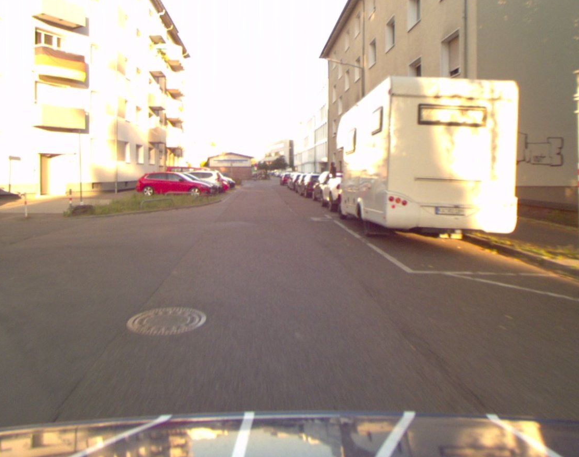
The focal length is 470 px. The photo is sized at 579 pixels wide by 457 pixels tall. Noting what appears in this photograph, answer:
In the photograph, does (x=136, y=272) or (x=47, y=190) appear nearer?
(x=136, y=272)

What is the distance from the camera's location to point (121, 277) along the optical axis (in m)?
7.28

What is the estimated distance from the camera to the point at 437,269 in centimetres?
817

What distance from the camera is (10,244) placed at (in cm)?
1033

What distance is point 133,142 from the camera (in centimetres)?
3123

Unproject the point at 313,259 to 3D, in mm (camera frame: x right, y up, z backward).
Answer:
(387, -536, -8781)

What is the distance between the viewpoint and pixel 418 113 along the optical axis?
8468 mm

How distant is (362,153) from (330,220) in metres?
4.56

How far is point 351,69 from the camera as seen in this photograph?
35222 mm

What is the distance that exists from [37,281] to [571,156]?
606 inches

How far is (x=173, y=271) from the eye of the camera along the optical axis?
25.3 ft

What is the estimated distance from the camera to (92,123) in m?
26.1

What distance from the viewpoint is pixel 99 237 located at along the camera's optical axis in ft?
37.2

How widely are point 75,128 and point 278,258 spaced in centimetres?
1979

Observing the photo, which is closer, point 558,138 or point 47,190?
point 558,138

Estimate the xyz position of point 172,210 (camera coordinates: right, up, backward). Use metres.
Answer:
(-4.82, 0.78, -18.90)

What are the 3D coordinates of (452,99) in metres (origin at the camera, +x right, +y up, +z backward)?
(2.86, 2.30, -8.47)

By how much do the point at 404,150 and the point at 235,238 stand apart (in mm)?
4522

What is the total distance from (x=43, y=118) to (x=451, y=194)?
68.7 ft

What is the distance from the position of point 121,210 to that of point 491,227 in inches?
520

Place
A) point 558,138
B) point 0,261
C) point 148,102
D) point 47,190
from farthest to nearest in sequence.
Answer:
point 148,102, point 47,190, point 558,138, point 0,261

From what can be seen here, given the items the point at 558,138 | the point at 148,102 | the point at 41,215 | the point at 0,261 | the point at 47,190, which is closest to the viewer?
the point at 0,261

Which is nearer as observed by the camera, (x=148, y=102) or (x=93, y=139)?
(x=93, y=139)
